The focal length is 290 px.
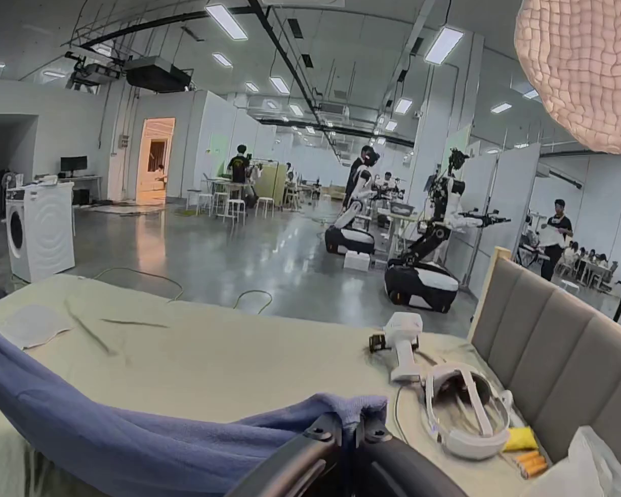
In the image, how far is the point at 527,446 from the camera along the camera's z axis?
0.41 meters

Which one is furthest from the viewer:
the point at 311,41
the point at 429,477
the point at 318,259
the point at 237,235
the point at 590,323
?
the point at 311,41

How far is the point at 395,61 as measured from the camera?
19.070 ft

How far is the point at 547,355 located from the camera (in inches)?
20.14

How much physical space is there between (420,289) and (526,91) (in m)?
6.41

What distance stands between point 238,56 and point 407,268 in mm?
6777

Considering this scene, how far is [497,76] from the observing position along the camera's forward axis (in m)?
4.93

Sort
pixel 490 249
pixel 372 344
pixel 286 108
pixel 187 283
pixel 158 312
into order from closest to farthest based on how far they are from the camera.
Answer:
pixel 372 344
pixel 158 312
pixel 187 283
pixel 490 249
pixel 286 108

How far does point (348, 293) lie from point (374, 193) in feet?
5.83

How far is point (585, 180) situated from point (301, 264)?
780.1 cm

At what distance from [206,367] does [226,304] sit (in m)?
1.51

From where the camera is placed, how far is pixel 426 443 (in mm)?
485

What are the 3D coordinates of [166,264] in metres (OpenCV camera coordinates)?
(-1.553, 0.127, 2.874)

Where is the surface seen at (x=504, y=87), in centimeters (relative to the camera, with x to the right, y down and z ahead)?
(431.2, -401.9, 509.4)

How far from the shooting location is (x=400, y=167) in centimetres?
642.4

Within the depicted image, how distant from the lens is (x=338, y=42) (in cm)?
570.7

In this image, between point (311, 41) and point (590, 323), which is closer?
point (590, 323)

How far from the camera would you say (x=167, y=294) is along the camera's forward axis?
2.15 metres

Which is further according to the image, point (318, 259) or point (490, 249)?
point (318, 259)

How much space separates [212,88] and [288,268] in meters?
6.40

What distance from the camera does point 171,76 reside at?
561.3cm

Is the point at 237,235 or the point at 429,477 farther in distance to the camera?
the point at 237,235

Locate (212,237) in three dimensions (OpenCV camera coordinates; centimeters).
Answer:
(-146.2, -18.7, 416.7)
